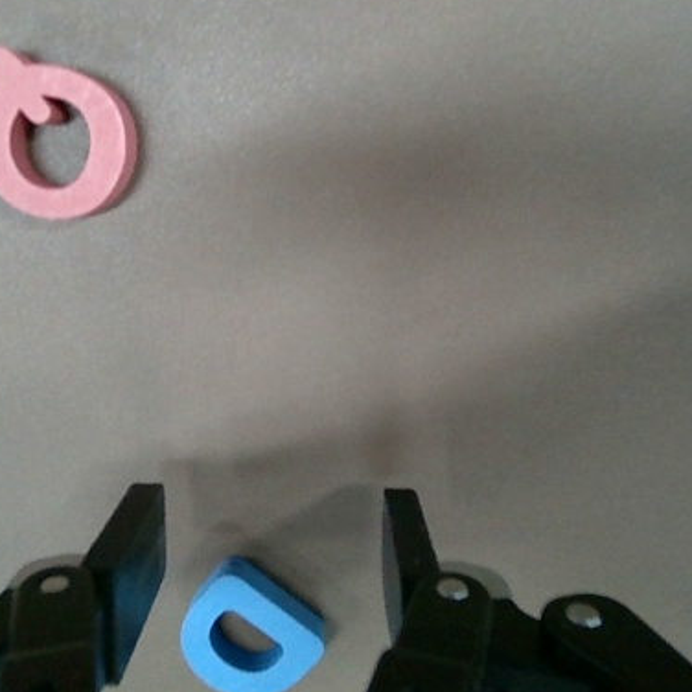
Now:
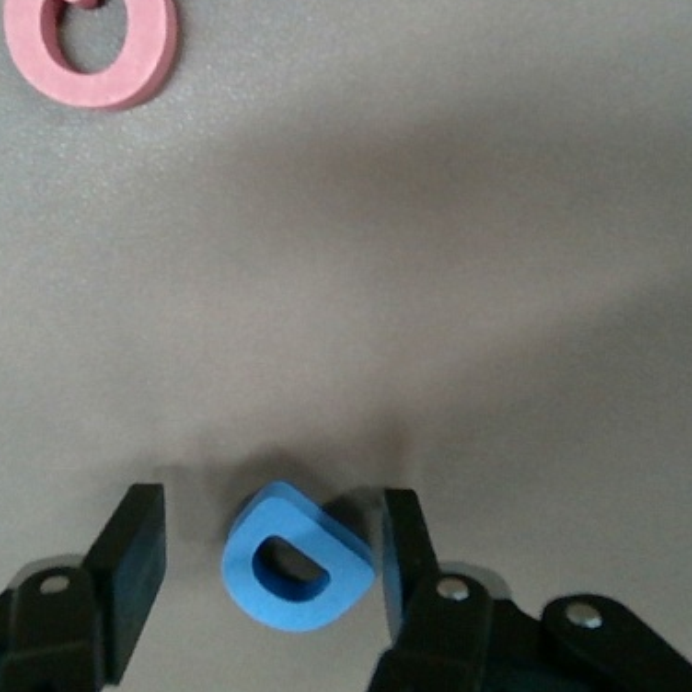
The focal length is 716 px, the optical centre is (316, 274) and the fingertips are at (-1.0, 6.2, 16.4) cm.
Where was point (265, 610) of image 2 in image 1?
[222, 679]
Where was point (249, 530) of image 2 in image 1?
[207, 604]
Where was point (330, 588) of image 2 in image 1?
[282, 660]
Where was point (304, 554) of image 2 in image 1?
[258, 628]
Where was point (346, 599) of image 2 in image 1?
[298, 670]
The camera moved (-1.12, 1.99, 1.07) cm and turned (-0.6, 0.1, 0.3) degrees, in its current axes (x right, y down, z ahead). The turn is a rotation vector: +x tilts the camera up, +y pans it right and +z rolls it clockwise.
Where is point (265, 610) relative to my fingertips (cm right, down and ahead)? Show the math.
Match in image 1: (222, 679)
Lens distortion: small
Corrected for the turn = (222, 679) rotated by (0.6, -0.1, -0.3) degrees = (223, 670)
Shift in y = 670 - 610 = 60 px
Pixels from centre = 670 - 274 = 396 px
Depth = (focal length · move down - pixels from centre · move ahead) / shift = (716 · 1.99 - 396 · 1.07) / 60 = (1424.84 - 423.72) / 60 = 1001.12 / 60 = 16.7 cm
Right of the camera = (x - centre x) · depth / focal length = (265 - 316) · 16.7 / 716 = -1.2 cm
Down from the camera = (y - centre y) · depth / focal length = (610 - 274) · 16.7 / 716 = 7.8 cm
From the fingertips = (right, down, depth) - fingertips = (-1.2, 7.8, 16.7) - (-1.0, 6.2, 16.4) = (-0.2, 1.6, 0.3) cm
Between the fingers? maybe
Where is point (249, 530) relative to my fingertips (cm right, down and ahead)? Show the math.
Match in image 1: (207, 604)
Lens distortion: small
Corrected for the turn = (207, 604) rotated by (0.6, -0.1, -0.3) degrees = (208, 596)
Shift in y = 596 - 530 = 66 px
Pixels from centre = 596 - 274 = 322 px
Depth = (focal length · move down - pixels from centre · move ahead) / shift = (716 · 1.99 - 322 · 1.07) / 66 = (1424.84 - 344.54) / 66 = 1080.3 / 66 = 16.4 cm
Right of the camera = (x - centre x) · depth / focal length = (249 - 316) · 16.4 / 716 = -1.5 cm
Down from the camera = (y - centre y) · depth / focal length = (530 - 274) · 16.4 / 716 = 5.9 cm
From the fingertips = (right, down, depth) - fingertips = (-1.5, 5.9, 16.4) - (-1.0, 6.2, 16.4) = (-0.5, -0.3, 0.0) cm
Between the fingers? yes
